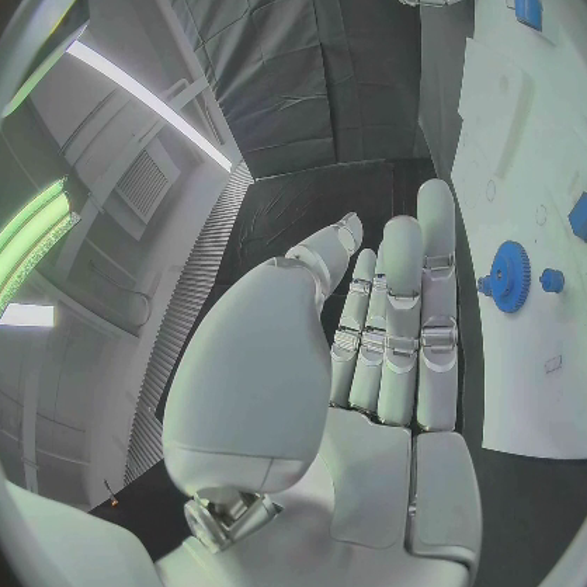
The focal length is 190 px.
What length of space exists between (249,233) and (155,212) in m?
1.474

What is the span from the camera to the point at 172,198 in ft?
6.328

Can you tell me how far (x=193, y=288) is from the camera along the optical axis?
1.484m

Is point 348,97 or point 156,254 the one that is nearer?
point 348,97

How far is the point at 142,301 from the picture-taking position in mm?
1577

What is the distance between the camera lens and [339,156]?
44.67 inches

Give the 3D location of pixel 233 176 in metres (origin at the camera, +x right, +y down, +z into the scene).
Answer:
(-0.687, -1.054, 1.962)

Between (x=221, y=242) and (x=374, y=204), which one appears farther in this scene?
(x=221, y=242)

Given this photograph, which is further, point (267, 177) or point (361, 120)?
point (267, 177)

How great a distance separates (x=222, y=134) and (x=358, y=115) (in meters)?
2.078

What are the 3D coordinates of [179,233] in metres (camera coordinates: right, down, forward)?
(-1.224, -0.505, 1.811)

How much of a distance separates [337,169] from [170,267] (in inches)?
65.92

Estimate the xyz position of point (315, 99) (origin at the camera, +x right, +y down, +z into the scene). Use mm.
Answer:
(106, -906, 889)

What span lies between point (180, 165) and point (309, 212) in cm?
194.2

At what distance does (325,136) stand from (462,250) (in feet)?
3.708

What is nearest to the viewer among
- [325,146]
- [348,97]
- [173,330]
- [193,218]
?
[348,97]

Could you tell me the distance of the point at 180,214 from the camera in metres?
1.884

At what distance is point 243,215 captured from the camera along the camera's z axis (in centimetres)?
146.7

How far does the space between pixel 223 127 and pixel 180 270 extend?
1678 mm

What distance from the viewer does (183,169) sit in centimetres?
200.9

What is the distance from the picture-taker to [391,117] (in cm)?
79.0

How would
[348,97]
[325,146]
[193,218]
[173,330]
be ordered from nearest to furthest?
[348,97]
[325,146]
[173,330]
[193,218]

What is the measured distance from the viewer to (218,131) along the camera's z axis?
7.196 ft
